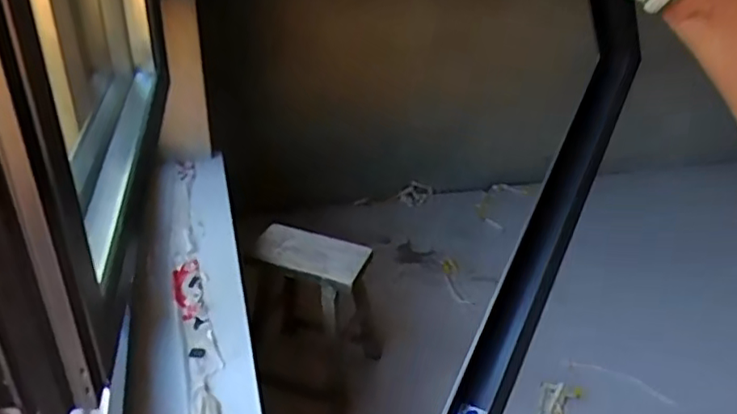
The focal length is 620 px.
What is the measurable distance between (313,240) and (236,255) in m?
0.230

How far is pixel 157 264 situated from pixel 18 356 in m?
0.936

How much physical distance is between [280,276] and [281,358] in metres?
0.247

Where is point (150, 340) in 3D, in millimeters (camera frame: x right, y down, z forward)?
(-408, 250, 1158)

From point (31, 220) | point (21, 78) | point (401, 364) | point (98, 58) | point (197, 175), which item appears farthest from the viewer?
point (401, 364)

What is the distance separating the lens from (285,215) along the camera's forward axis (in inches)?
94.38

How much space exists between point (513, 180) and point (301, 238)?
4.985 feet

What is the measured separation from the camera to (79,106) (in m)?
0.928

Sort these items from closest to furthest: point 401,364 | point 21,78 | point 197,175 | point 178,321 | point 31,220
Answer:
1. point 21,78
2. point 31,220
3. point 178,321
4. point 197,175
5. point 401,364

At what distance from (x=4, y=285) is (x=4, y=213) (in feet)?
0.157

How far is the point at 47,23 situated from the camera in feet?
2.797

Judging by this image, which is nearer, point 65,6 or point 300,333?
point 65,6

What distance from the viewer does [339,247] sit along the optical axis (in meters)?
1.592

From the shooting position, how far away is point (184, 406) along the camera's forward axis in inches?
41.75

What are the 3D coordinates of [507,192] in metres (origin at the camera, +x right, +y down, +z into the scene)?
(0.634, -0.065, 2.827)

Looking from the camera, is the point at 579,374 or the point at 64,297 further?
the point at 579,374

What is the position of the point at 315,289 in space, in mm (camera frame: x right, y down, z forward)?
(-144, 224, 1687)

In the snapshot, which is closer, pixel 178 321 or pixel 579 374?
pixel 178 321

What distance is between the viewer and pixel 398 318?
1968 mm

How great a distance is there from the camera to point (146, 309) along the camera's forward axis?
119.7 cm

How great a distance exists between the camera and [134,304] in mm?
1178

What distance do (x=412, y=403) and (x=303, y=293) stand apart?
46.1cm

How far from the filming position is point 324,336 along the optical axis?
176.0cm
